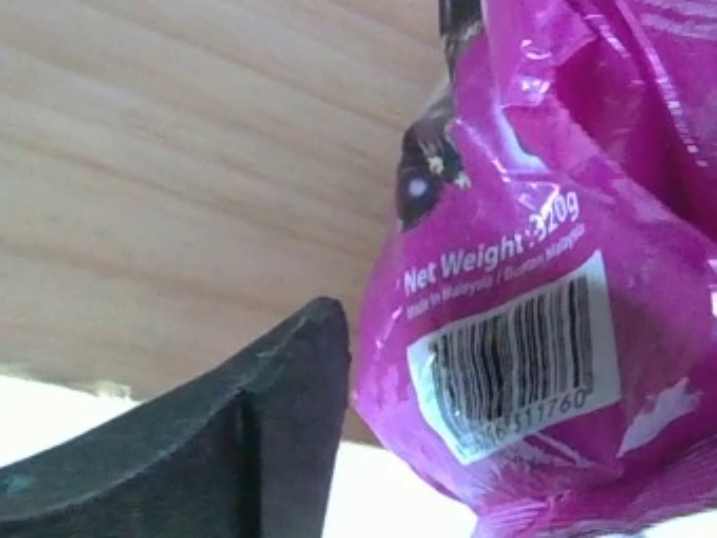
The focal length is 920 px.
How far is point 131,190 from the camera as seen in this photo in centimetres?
20.0

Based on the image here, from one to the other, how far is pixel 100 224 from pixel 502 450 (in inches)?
4.66

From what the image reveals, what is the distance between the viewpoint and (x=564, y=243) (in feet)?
0.30

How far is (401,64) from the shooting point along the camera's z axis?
0.23 meters

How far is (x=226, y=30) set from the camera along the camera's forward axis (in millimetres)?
217

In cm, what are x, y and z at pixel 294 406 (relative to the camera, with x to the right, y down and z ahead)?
(-0.8, 1.7, 12.1)

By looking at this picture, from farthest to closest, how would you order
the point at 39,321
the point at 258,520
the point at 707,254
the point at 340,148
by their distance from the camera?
the point at 340,148 → the point at 39,321 → the point at 258,520 → the point at 707,254

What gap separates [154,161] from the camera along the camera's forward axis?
20.3 cm

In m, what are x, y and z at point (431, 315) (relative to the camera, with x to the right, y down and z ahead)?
(0.009, 0.005, 0.110)

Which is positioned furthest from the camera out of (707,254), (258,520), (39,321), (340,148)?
(340,148)

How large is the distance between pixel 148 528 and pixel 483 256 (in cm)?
4.4

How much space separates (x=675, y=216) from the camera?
0.09 metres

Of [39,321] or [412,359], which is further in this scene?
[39,321]

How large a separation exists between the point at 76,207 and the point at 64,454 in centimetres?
10.9

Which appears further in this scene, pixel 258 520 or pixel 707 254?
pixel 258 520

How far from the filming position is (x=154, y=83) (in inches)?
8.15

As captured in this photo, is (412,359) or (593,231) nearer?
(593,231)

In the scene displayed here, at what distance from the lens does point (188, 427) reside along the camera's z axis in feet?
0.32

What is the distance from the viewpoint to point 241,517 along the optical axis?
101mm

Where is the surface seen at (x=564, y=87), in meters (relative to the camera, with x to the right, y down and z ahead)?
(0.021, -0.019, 0.091)

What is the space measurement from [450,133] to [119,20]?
0.393 feet

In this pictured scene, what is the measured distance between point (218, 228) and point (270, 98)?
0.114 ft

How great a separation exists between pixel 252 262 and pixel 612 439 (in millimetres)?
127
